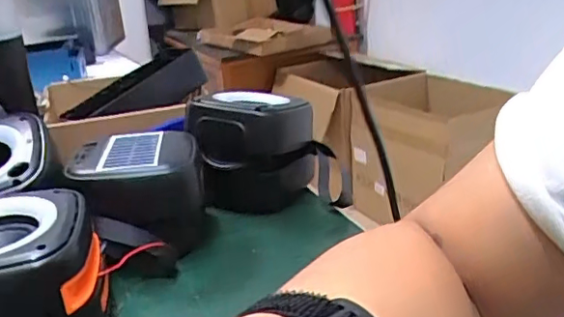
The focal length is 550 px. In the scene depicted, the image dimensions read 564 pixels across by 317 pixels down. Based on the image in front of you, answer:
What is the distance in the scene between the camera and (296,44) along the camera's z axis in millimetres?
2823

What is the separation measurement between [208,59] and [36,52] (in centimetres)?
173.0

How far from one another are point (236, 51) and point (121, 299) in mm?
2519

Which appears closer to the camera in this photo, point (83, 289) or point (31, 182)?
point (83, 289)

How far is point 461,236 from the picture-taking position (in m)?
0.268

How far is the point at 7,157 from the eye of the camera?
16.91 inches

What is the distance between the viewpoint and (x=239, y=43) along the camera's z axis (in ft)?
9.339

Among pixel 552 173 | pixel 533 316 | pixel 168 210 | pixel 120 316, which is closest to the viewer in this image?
pixel 552 173

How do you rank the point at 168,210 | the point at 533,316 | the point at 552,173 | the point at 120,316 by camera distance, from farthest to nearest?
the point at 168,210, the point at 120,316, the point at 533,316, the point at 552,173

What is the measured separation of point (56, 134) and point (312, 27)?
96.34 inches

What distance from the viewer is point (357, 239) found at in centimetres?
28.4

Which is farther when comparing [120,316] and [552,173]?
[120,316]

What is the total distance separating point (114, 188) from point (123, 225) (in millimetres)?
28

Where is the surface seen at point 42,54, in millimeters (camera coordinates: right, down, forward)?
(-438, -190, 1010)

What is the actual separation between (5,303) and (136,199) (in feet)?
0.438

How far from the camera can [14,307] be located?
30.4 centimetres

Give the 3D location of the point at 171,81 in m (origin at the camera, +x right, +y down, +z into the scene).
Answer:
(-0.149, -0.104, 0.746)

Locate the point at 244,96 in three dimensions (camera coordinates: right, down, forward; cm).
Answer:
(-3.8, -6.4, 56.5)

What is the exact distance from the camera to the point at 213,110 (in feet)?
1.644

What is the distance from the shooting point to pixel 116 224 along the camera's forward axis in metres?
0.405

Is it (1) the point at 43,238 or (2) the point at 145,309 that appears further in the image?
(2) the point at 145,309

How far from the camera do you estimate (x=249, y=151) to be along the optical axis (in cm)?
51.5

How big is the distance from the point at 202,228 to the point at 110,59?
3.320ft
